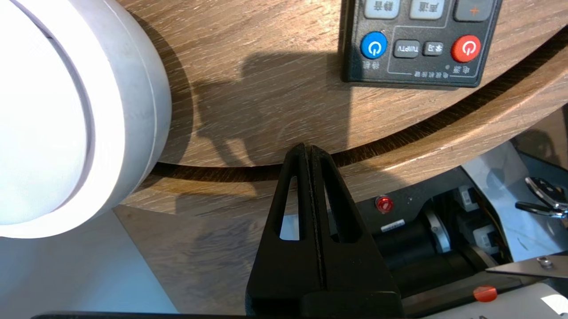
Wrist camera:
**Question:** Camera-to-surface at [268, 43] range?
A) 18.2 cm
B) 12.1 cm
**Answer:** B

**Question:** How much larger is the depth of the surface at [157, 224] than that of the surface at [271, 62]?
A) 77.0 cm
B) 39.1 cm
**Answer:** A

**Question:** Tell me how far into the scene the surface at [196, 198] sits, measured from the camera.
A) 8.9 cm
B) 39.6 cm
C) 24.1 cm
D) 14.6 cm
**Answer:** D

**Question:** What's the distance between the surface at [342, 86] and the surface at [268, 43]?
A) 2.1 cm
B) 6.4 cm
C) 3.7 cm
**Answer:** C

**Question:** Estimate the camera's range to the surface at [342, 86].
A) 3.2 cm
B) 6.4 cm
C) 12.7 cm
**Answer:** C

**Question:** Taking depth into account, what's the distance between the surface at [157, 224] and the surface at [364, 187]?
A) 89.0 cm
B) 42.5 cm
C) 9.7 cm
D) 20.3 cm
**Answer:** A

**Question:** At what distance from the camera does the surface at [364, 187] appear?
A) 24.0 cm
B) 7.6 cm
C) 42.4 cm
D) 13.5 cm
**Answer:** D

